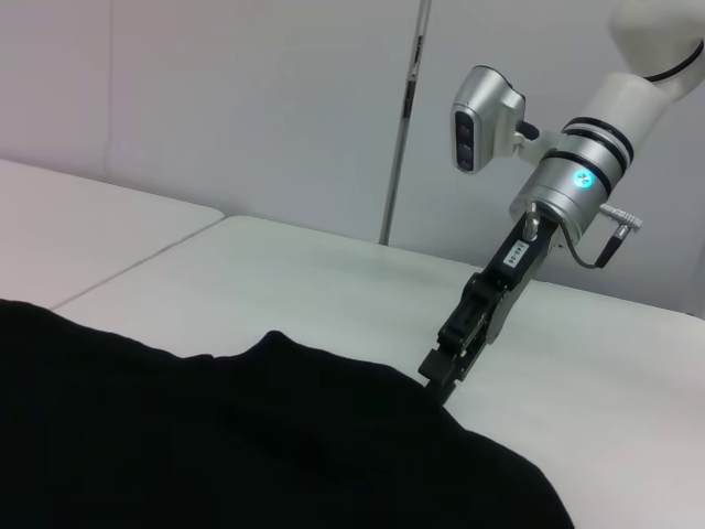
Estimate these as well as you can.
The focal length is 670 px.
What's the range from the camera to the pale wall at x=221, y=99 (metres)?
approx. 0.822 m

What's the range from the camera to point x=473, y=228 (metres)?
approx. 0.801 m

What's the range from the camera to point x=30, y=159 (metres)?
approx. 0.913 m

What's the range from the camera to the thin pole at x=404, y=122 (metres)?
approx. 0.780 m

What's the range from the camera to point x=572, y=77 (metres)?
approx. 0.730 m

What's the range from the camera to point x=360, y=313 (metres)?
approx. 0.621 m

